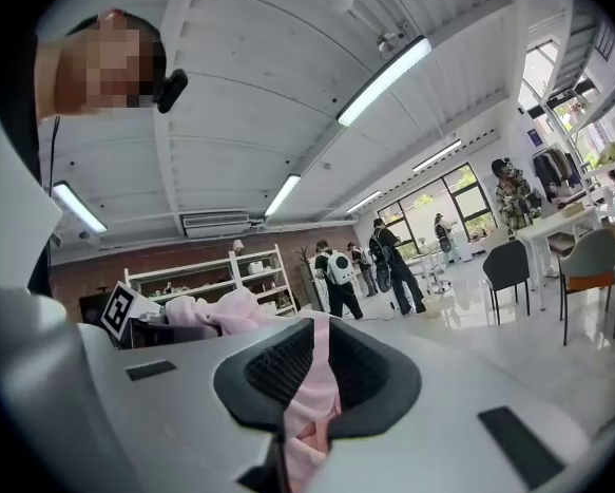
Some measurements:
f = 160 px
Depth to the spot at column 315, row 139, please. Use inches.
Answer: 94.2 in.
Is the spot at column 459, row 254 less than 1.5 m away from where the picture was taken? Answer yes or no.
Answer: No.
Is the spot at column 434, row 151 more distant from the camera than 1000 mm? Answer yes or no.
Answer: Yes.
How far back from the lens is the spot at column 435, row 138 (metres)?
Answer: 2.476 m.
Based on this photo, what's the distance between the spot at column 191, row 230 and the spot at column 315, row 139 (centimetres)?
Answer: 341.5 cm.
